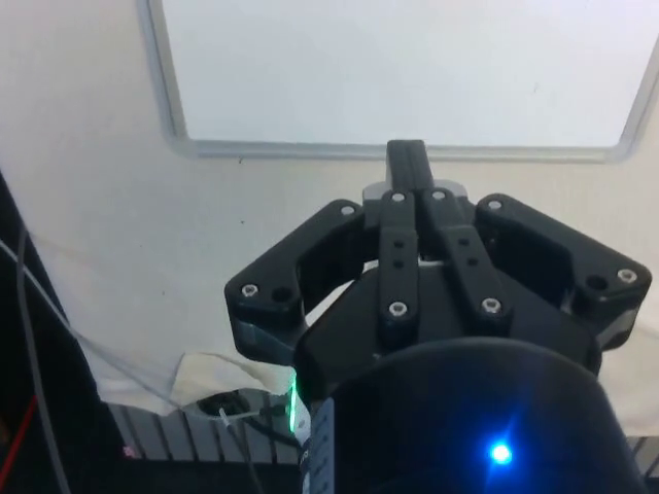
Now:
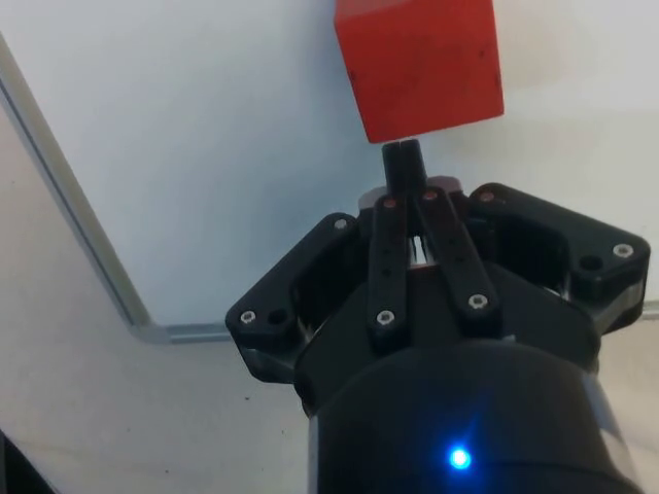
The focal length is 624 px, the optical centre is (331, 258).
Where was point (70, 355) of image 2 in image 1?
[112, 166]
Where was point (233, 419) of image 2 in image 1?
[228, 242]
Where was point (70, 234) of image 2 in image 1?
[142, 50]
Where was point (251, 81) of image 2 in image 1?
out of view
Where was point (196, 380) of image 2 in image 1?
[207, 200]
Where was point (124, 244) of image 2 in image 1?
[182, 63]
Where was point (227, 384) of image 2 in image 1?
[230, 206]
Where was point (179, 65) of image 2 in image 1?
out of view
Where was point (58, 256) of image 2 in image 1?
[128, 70]
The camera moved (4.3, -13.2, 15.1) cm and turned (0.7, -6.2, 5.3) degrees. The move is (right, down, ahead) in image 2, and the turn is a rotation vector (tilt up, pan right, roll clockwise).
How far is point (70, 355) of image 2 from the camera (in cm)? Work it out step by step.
Match in image 1: (112, 166)
Lens distortion: small
Corrected for the turn = (112, 166) rotated by (-0.7, 6.2, -5.3) degrees = (179, 193)
Parallax in y = 193 − 355 = -162 px
Pixels from centre = 193 − 258 = -65 px
Depth = (focal length × move down − pixels from centre × move ahead) ÷ parallax = (624 × (-13.2) − (-65) × 15.1) ÷ (-162) = (-8236.8 − (-981.5)) ÷ (-162) = -7255.3 ÷ (-162) = 44.8 cm
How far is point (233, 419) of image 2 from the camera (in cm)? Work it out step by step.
Match in image 1: (228, 242)
Lens distortion: small
Corrected for the turn = (228, 242) rotated by (-0.7, 6.2, -5.3) degrees = (296, 256)
Parallax in y = 256 − 419 = -163 px
Pixels from centre = 256 − 258 = -2 px
Depth = (focal length × move down − pixels from centre × move ahead) ÷ parallax = (624 × (-13.2) − (-2) × 15.1) ÷ (-163) = (-8236.8 − (-30.2)) ÷ (-163) = -8206.6 ÷ (-163) = 50.3 cm
